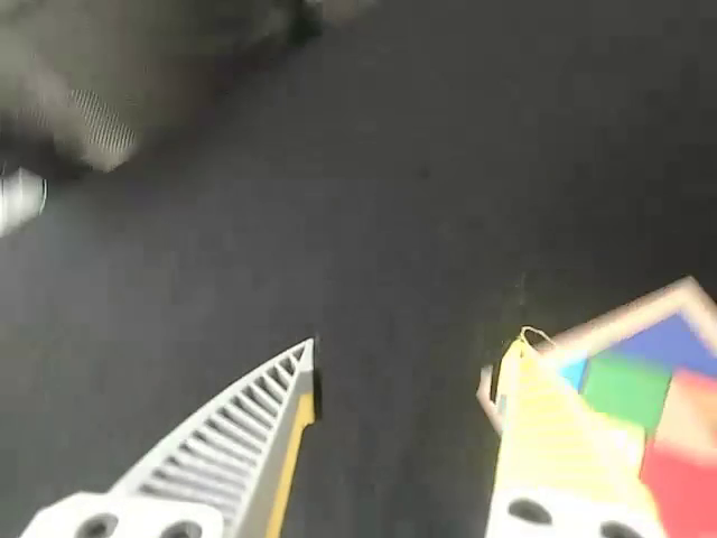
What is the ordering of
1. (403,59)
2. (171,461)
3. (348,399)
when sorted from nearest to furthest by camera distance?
(171,461), (348,399), (403,59)

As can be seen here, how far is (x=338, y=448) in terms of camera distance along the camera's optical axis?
1.032 ft

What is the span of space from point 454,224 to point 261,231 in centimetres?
15.1

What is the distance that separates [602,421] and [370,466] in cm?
13.2

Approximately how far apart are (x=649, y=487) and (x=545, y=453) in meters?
0.206

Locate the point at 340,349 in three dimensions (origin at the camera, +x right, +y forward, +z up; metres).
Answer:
(-0.012, 0.335, -0.052)

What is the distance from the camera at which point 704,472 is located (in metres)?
0.239

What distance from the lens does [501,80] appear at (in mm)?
350

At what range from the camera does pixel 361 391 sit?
32.0 cm

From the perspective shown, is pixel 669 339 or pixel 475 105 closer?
pixel 669 339

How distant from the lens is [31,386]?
1.455 ft

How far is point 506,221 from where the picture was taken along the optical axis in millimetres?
318

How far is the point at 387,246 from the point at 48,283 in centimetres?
33.7

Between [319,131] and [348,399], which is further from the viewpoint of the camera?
[319,131]

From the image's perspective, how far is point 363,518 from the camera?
296 mm

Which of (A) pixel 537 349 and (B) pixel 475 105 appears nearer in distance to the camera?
(A) pixel 537 349

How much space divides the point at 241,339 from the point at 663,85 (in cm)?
32.0

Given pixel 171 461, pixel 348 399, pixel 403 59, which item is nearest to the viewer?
pixel 171 461

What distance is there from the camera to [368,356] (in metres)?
0.325

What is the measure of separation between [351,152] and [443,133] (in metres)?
0.070

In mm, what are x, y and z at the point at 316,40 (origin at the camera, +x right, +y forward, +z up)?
(-35, 431, 195)

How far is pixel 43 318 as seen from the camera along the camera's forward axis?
1.523 feet

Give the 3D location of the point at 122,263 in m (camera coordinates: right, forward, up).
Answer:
(-0.205, 0.443, 0.006)
